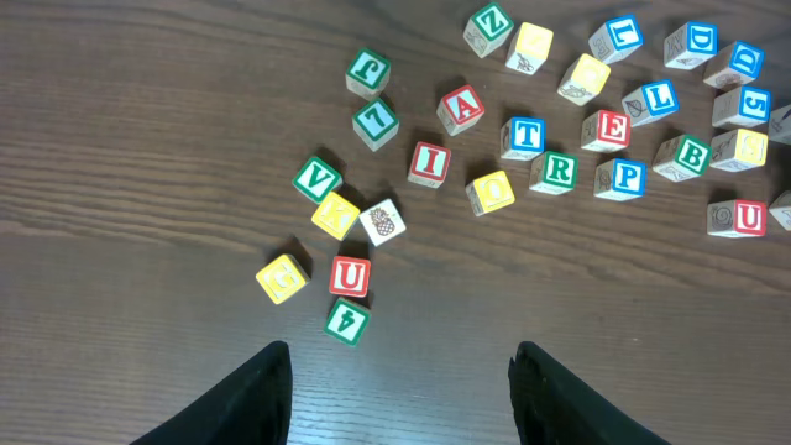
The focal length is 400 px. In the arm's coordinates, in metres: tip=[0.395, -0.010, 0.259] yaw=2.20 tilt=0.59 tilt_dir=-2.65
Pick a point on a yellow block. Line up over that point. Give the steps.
Yellow block: at (336, 214)
Going straight down, the gripper lands at: (368, 298)
Error right in the picture ≈ -0.028 m
Error up in the picture ≈ 0.070 m
Picture right, in the arm's axes = (cos(yaw), sin(yaw)) = (cos(2.20), sin(2.20)) = (-0.589, 0.808)
Picture up, in the arm's axes = (-sin(yaw), cos(yaw)) = (-0.808, -0.589)
Move = error right × picture right + error up × picture up = -0.028 × (-0.589, 0.808) + 0.070 × (-0.808, -0.589) = (-0.040, -0.064) m
Goal = tip + move = (0.395, -0.010) + (-0.040, -0.064) = (0.355, -0.074) m
Length of the move = √((-0.040)² + (-0.064)²) = 0.075 m
Lined up before the move (within 0.02 m)? 0.075 ≥ 0.02, so no
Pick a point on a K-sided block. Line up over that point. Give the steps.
K-sided block: at (690, 43)
Going straight down, the gripper lands at: (368, 298)
Error right in the picture ≈ 0.296 m
Error up in the picture ≈ 0.238 m
Picture right, in the arm's axes = (cos(yaw), sin(yaw)) = (cos(2.20), sin(2.20)) = (-0.589, 0.808)
Picture up, in the arm's axes = (-sin(yaw), cos(yaw)) = (-0.808, -0.589)
Move = error right × picture right + error up × picture up = 0.296 × (-0.589, 0.808) + 0.238 × (-0.808, -0.589) = (-0.367, 0.099) m
Goal = tip + move = (0.395, -0.010) + (-0.367, 0.099) = (0.028, 0.089) m
Length of the move = √((-0.367)² + 0.099²) = 0.380 m
Lined up before the move (within 0.02 m)? 0.380 ≥ 0.02, so no
